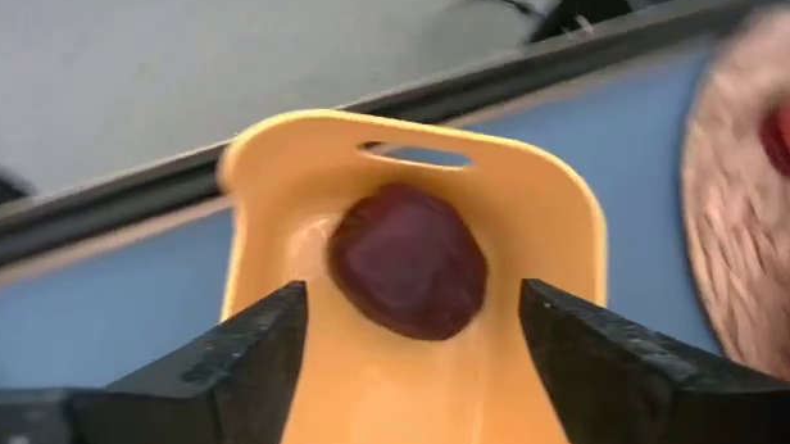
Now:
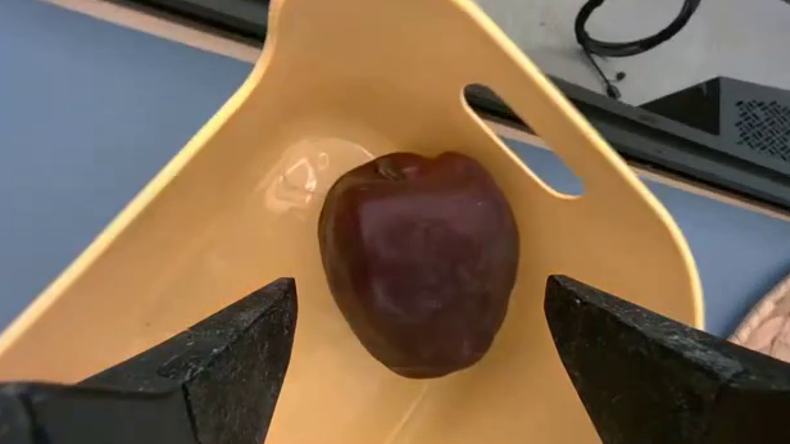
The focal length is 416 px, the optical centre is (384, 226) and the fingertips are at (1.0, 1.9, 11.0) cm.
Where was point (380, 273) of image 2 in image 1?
[379, 289]
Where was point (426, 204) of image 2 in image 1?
[381, 231]
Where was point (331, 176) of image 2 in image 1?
[324, 241]
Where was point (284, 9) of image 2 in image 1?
[235, 169]
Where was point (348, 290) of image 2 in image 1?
[373, 311]
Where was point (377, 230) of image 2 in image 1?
[362, 264]
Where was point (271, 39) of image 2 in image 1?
[238, 189]
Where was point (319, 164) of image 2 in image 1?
[313, 239]
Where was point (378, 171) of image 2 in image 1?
[347, 224]
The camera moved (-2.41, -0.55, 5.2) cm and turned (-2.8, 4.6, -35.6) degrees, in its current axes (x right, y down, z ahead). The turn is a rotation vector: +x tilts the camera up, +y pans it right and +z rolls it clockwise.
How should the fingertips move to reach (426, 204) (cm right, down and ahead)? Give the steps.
Same point in image 1: (381, 231)
Lens distortion: small
Without the rotation = (381, 231) rotated by (2.8, -4.6, 35.6) degrees = (353, 199)
Parallax in x = 353 - 426 = -73 px
Pixels from centre = 353 - 384 = -31 px
Depth = (focal length · move right - pixels from centre · move ahead) / parallax = (416 · (-2.41) - (-31) · 5.2) / (-73) = (-1002.56 - (-161.2)) / (-73) = -841.36 / (-73) = 11.5 cm
Right of the camera = (x - centre x) · depth / focal length = (426 - 384) · 11.5 / 416 = 1.2 cm
Down from the camera = (y - centre y) · depth / focal length = (204 - 226) · 11.5 / 416 = -0.6 cm
Offset = (right, down, depth) - fingertips = (1.2, -0.6, 11.5) - (1.0, 1.9, 11.0) = (0.2, -2.5, 0.5) cm
Would closing now pinch that exact spot? no
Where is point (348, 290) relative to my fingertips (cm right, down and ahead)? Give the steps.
Same point in image 1: (373, 311)
Lens distortion: small
Without the rotation = (373, 311) rotated by (2.8, -4.6, 35.6) degrees = (300, 260)
Parallax in x = 300 - 348 = -48 px
Pixels from centre = 300 - 384 = -84 px
Depth = (focal length · move right - pixels from centre · move ahead) / parallax = (416 · (-2.41) - (-84) · 5.2) / (-48) = (-1002.56 - (-436.8)) / (-48) = -565.76 / (-48) = 11.8 cm
Right of the camera = (x - centre x) · depth / focal length = (348 - 384) · 11.8 / 416 = -1.0 cm
Down from the camera = (y - centre y) · depth / focal length = (290 - 226) · 11.8 / 416 = 1.8 cm
Offset = (right, down, depth) - fingertips = (-1.0, 1.8, 11.8) - (1.0, 1.9, 11.0) = (-2.0, -0.1, 0.8) cm
Would closing now pinch that exact spot? maybe
